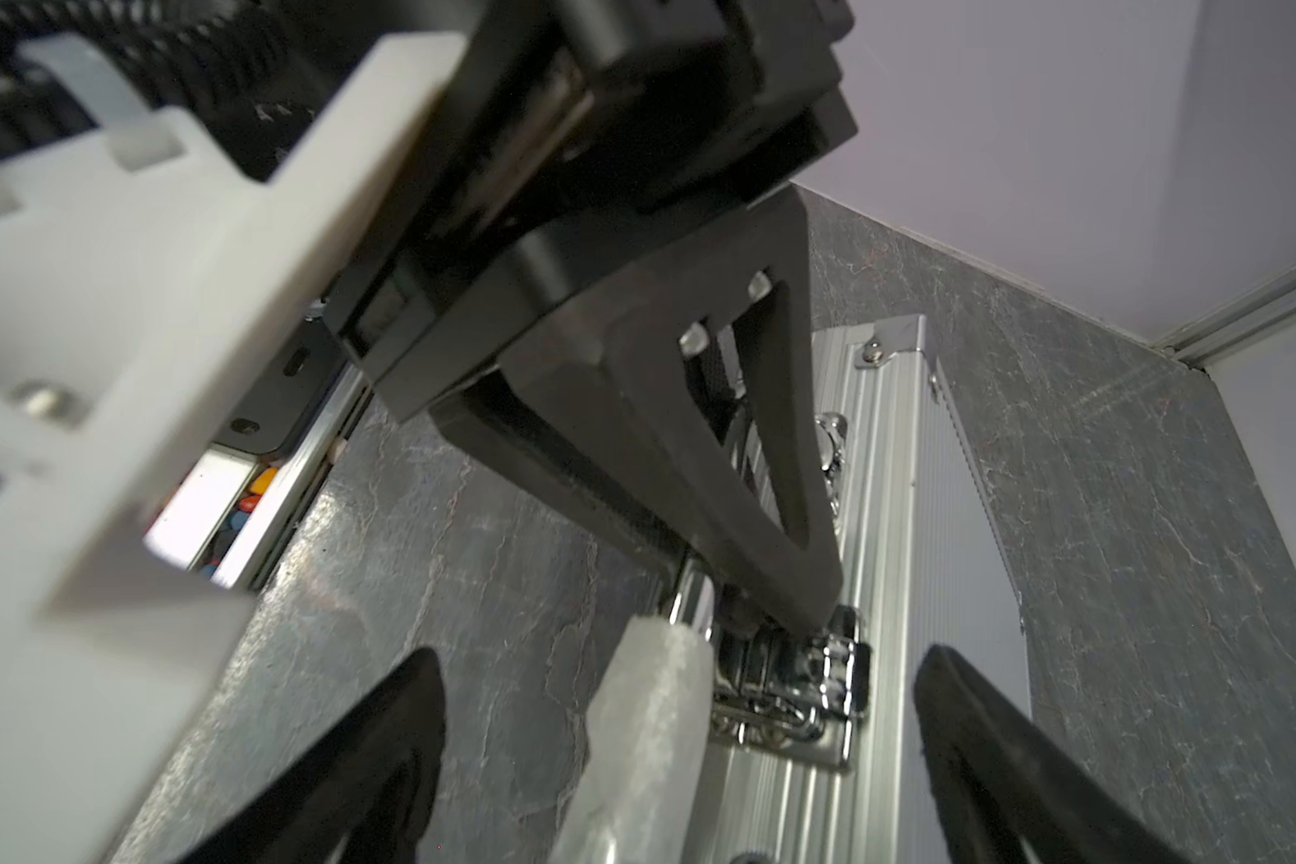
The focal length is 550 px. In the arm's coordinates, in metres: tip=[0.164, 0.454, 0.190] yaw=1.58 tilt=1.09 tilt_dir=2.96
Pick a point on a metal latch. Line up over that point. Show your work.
Metal latch: pixel (789, 706)
Spot straight below the gripper: (677, 685)
Error right in the picture ≈ 0.026 m
Error up in the picture ≈ -0.002 m
Picture right, in the arm's axes = (cos(yaw), sin(yaw)) = (cos(1.58), sin(1.58)) = (-0.009, 1.000)
Picture up, in the arm's axes = (-sin(yaw), cos(yaw)) = (-1.000, -0.009)
Move = error right × picture right + error up × picture up = 0.026 × (-0.009, 1.000) + (-0.002) × (-1.000, -0.009) = (0.002, 0.026) m
Goal = tip + move = (0.164, 0.454) + (0.002, 0.026) = (0.166, 0.480) m
Distance to move = √(0.002² + 0.026²) = 0.026 m
Lined up before moving (within 0.02 m)? 0.026 ≥ 0.02, so no
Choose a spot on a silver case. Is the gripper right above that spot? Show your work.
Silver case: pixel (811, 820)
Spot straight below the gripper: (677, 685)
Error right in the picture ≈ 0.030 m
Error up in the picture ≈ -0.018 m
Picture right, in the arm's axes = (cos(yaw), sin(yaw)) = (cos(1.58), sin(1.58)) = (-0.009, 1.000)
Picture up, in the arm's axes = (-sin(yaw), cos(yaw)) = (-1.000, -0.009)
Move = error right × picture right + error up × picture up = 0.030 × (-0.009, 1.000) + (-0.018) × (-1.000, -0.009) = (0.018, 0.030) m
Goal = tip + move = (0.164, 0.454) + (0.018, 0.030) = (0.182, 0.484) m
Distance to move = √(0.018² + 0.030²) = 0.035 m
Lined up (within 0.02 m)? 0.035 ≥ 0.02, so no
